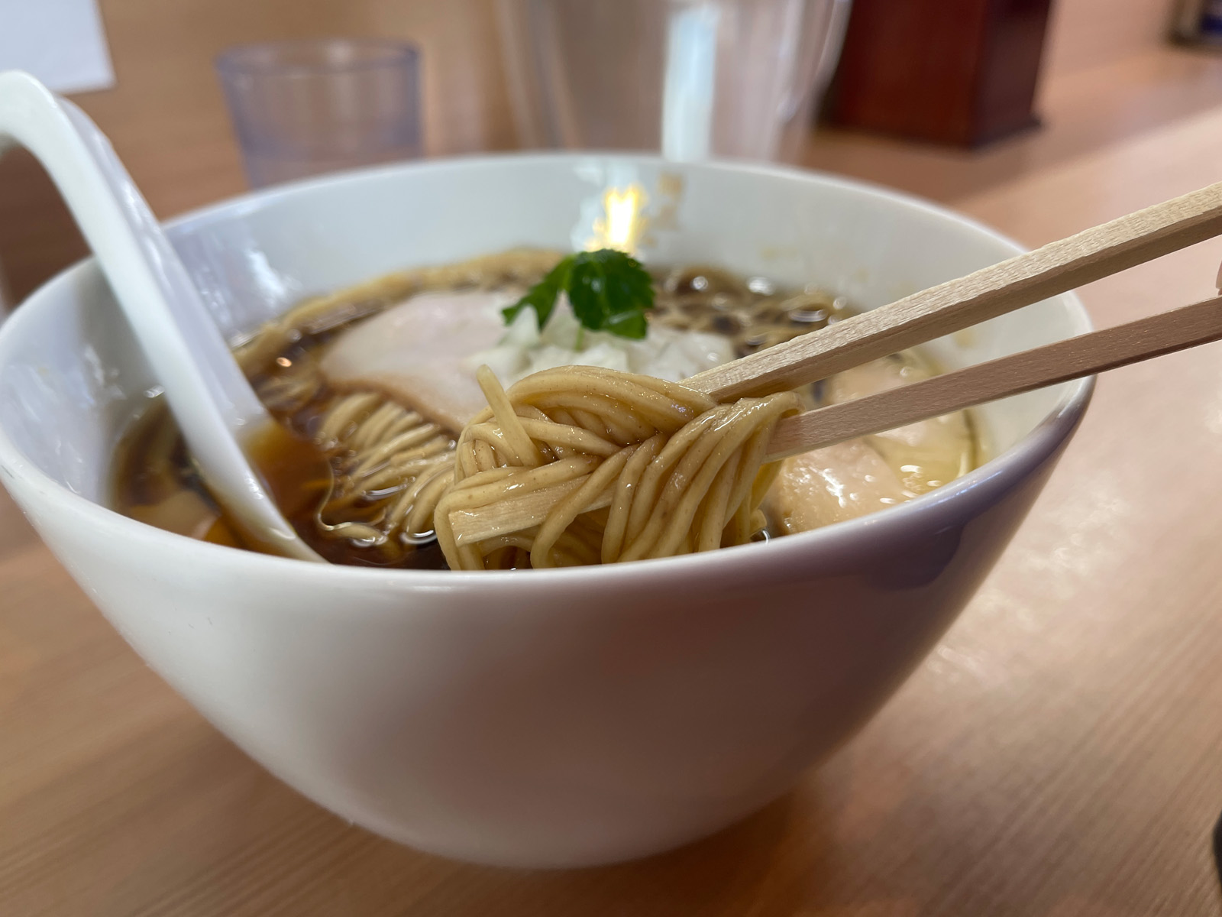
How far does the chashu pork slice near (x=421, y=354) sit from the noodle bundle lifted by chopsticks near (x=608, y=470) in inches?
4.2
